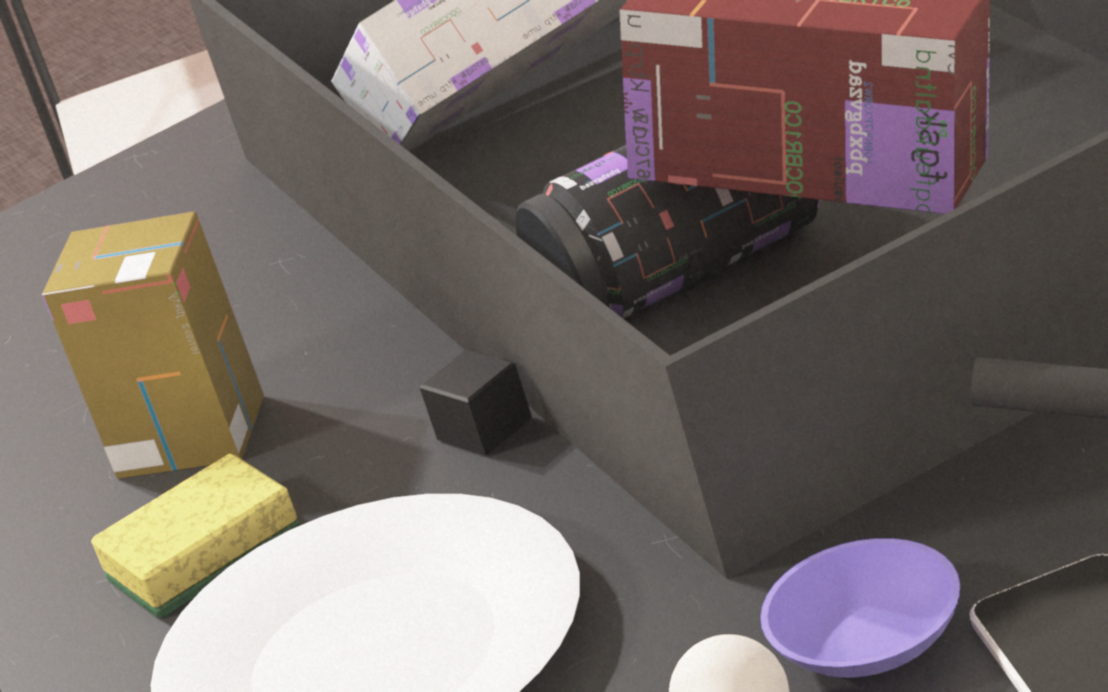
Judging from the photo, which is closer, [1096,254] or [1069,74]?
[1096,254]

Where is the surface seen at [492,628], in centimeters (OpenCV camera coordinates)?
(-2.9, 13.1, 147.0)

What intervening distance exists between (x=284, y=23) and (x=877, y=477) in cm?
59.9

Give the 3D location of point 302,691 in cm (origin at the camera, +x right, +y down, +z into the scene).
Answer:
(-11.6, 16.0, 146.7)

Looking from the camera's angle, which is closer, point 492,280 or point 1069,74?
point 492,280

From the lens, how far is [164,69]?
3.015 meters

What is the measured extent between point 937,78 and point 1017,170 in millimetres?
187

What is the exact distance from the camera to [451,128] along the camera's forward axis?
190.6 centimetres

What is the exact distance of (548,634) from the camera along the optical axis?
1.435 meters

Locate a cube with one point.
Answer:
(475, 402)

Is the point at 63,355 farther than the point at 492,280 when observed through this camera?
Yes

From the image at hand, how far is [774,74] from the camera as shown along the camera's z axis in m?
1.553

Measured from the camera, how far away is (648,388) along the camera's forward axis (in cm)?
143.6

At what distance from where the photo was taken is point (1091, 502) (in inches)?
56.65

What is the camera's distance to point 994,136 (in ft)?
5.680

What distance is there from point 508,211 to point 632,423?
1.128 ft

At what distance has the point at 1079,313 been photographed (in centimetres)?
149.9

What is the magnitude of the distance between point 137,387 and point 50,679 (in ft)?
0.577

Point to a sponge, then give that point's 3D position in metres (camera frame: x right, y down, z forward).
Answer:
[193, 534], at (-0.177, 0.092, 1.560)
